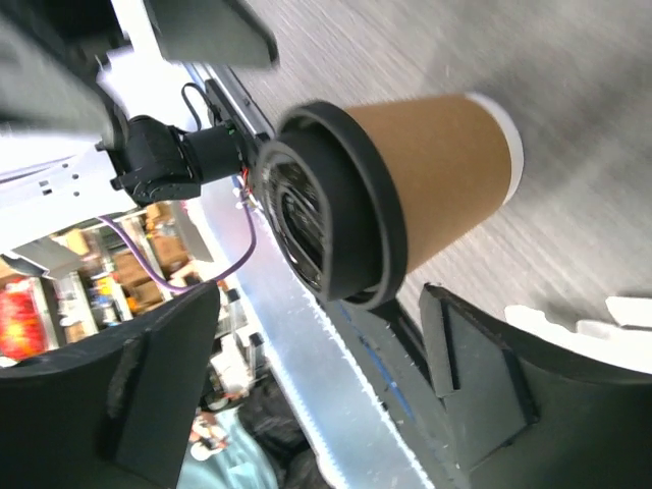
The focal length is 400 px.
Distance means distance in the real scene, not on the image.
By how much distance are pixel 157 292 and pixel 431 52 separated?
12.168ft

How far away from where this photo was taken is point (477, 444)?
0.092 m

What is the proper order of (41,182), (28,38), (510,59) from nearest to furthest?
(28,38) < (510,59) < (41,182)

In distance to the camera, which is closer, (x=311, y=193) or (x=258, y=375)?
(x=311, y=193)

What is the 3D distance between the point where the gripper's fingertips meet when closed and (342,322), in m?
0.290

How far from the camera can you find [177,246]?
381.4 cm

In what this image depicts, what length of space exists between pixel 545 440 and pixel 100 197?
0.435 meters

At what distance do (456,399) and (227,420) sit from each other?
1.051 m

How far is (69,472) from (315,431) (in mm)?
739

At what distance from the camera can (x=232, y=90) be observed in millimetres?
470

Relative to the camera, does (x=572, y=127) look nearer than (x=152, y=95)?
Yes

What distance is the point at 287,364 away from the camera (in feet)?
2.383

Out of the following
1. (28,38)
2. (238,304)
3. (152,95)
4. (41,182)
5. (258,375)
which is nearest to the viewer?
(28,38)

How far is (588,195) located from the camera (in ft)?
0.532

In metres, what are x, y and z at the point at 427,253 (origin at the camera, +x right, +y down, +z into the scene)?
(0.038, 0.003, 0.152)

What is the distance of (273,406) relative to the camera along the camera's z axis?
3.041ft

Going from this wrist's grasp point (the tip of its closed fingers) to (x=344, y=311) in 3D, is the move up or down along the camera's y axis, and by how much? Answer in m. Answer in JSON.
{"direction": "down", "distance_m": 0.052}

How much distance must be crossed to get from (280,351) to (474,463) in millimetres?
674

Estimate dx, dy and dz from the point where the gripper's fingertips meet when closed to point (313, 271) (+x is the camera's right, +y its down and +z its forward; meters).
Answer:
(-0.003, -0.007, 0.011)

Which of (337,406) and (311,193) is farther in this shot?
(337,406)

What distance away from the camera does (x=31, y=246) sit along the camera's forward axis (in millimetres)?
760

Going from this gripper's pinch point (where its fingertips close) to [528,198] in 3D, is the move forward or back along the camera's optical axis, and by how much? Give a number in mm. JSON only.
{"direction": "forward", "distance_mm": 38}

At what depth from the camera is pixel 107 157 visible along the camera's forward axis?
1.327ft

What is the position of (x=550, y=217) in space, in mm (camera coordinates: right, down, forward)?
(102, -12, 181)

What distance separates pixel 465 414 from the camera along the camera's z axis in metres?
0.100

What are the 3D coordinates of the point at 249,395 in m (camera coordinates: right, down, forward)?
(-0.198, 0.382, 1.001)

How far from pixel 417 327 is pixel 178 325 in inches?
10.32
